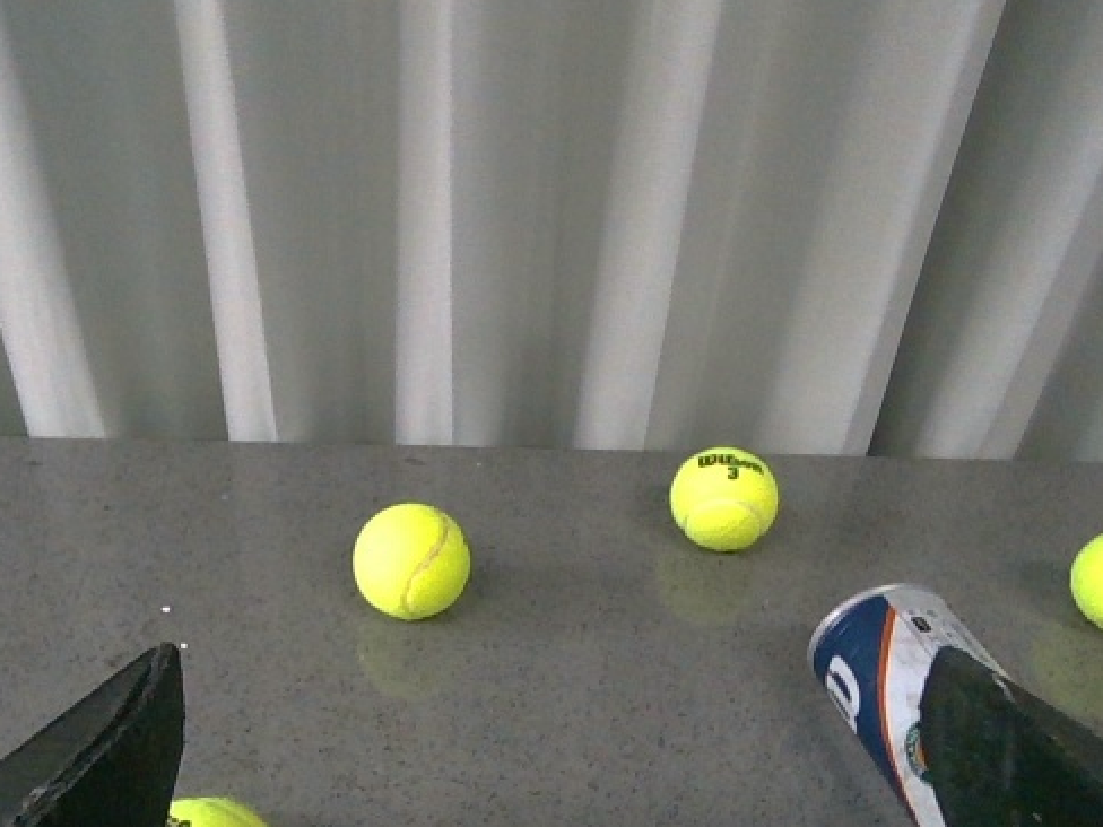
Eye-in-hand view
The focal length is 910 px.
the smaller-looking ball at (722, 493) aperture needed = 6.8 cm.
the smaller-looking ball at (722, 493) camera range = 57.2 cm.
